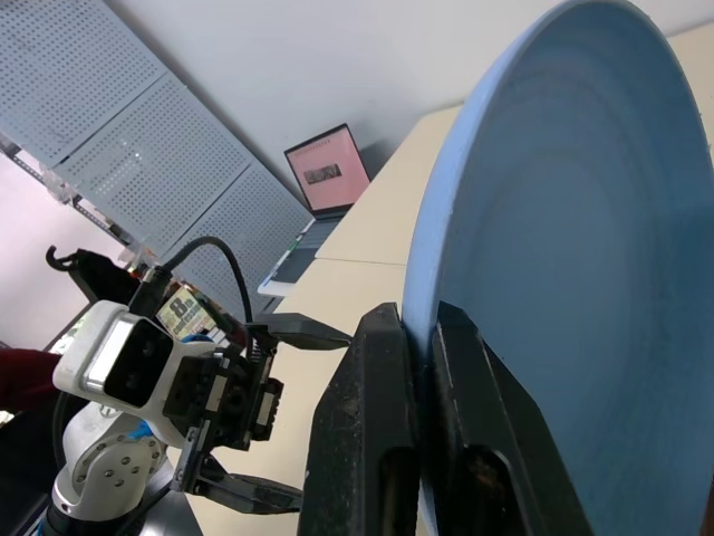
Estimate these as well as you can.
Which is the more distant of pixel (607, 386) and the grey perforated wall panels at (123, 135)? The grey perforated wall panels at (123, 135)
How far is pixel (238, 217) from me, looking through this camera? 130.1 centimeters
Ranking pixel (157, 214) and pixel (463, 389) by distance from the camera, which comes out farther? Pixel (157, 214)
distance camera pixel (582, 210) 15.9 centimeters
